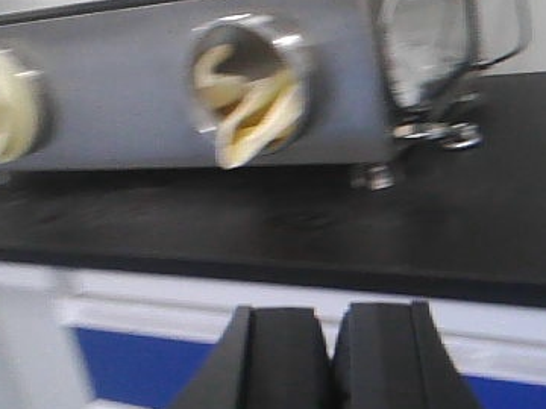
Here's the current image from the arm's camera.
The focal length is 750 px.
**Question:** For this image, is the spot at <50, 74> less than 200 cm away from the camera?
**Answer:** yes

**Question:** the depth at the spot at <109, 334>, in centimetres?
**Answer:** Around 83.5 cm.

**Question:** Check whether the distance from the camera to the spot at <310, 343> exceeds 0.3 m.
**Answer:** no

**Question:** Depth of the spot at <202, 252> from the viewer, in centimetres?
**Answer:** Close to 71.3 cm.

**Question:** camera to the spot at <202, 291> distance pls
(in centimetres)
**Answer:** That's 72.7 cm.

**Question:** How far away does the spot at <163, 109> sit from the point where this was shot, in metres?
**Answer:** The spot at <163, 109> sits about 0.853 m away.

